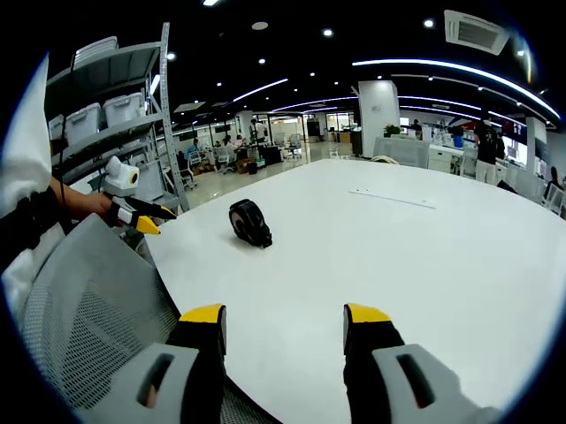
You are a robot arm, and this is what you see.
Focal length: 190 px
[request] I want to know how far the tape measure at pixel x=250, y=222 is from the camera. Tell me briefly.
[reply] 360 mm, roughly.
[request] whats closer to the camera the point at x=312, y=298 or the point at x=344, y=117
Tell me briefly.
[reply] The point at x=312, y=298 is closer.
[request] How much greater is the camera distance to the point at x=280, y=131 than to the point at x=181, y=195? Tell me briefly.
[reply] Close to 4109 mm.
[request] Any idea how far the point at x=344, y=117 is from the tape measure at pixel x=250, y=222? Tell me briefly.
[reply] About 5858 mm apart.
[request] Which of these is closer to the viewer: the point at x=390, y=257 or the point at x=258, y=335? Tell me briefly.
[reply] The point at x=258, y=335 is nearer.
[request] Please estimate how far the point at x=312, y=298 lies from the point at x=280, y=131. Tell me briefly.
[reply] That's roughly 5577 mm.
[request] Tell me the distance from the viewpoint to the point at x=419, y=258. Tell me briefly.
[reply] I'd say 265 mm.
